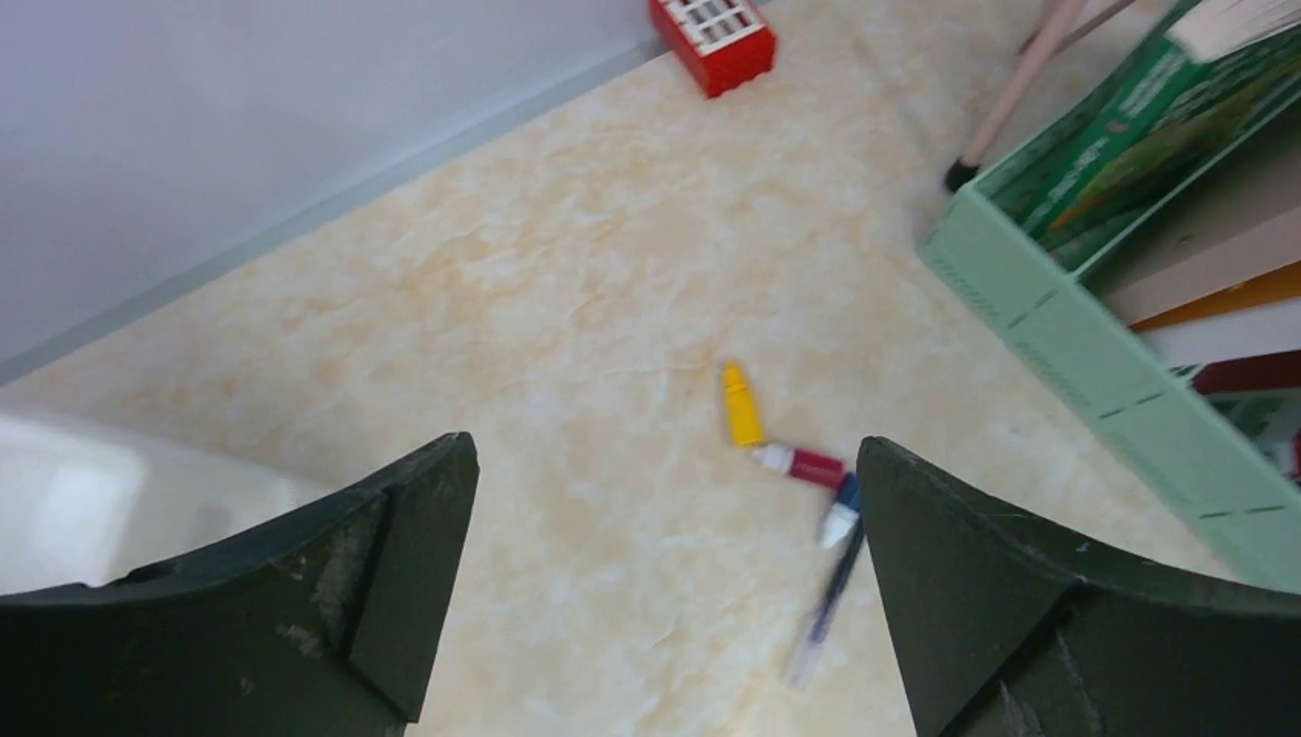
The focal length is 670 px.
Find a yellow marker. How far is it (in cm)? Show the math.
Location: (738, 399)
Opposite edges: (728, 360), (750, 446)
Apparent span = sqrt((750 - 728)^2 + (446 - 360)^2) = 89 px
Physical span: about 6.1 cm
Distance = focal length * physical span / apparent span = 670 * 6.1 / 89 = 45.9 cm
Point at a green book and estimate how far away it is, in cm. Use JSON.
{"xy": [1221, 60], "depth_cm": 29.4}
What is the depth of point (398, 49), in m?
0.467
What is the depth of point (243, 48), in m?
0.412
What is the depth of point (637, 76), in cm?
55.0
